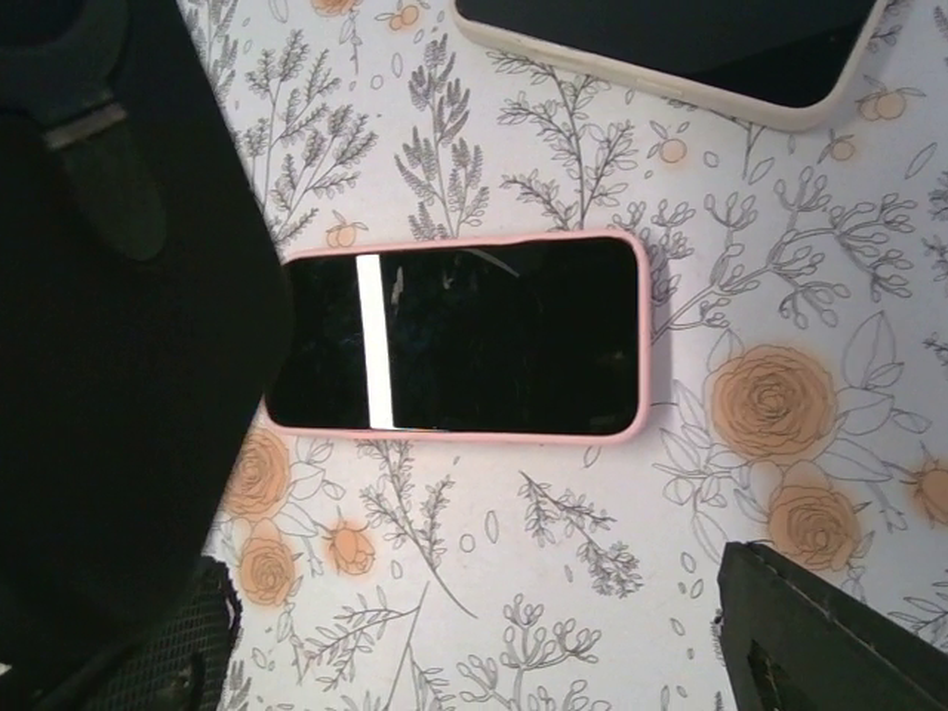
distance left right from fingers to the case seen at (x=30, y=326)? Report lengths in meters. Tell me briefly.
Looks like 0.041 meters left.
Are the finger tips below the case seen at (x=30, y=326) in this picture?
Yes.
